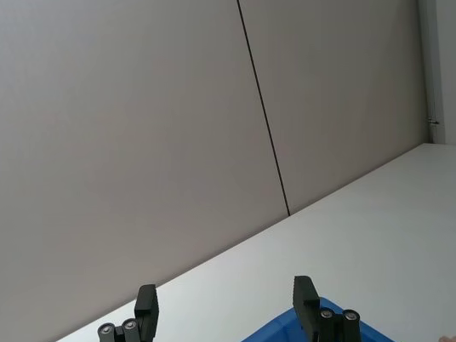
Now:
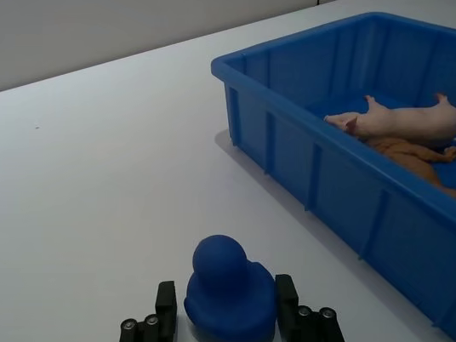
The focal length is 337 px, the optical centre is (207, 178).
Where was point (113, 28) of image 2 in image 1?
[101, 293]
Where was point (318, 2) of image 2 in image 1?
[289, 214]
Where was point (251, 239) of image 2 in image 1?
out of view
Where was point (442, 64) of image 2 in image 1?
out of view
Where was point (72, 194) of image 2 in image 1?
out of view
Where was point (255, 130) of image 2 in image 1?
out of view
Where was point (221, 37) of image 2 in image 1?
[201, 278]
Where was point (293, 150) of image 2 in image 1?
out of view
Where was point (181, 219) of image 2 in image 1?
out of view
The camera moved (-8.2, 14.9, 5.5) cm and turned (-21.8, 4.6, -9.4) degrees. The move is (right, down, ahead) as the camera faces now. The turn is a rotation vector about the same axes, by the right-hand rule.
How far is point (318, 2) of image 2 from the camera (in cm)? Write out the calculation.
Same point in image 1: (289, 214)
Lens distortion: small
Corrected for the turn = (289, 214) rotated by (21.8, -4.6, 9.4) degrees = (266, 95)
Disparity in y = 95 - 2 = 93 px
Pixels from centre = 95 - 178 = -83 px
Depth = (focal length * move down - pixels from centre * move ahead) / disparity = (337 * 14.9 - (-83) * 5.5) / 93 = (5021.3 - (-456.5)) / 93 = 5477.8 / 93 = 58.9 cm
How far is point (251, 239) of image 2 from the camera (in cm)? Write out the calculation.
Same point in image 1: out of view, so can't triangulate
Depth ~ 21.6 cm
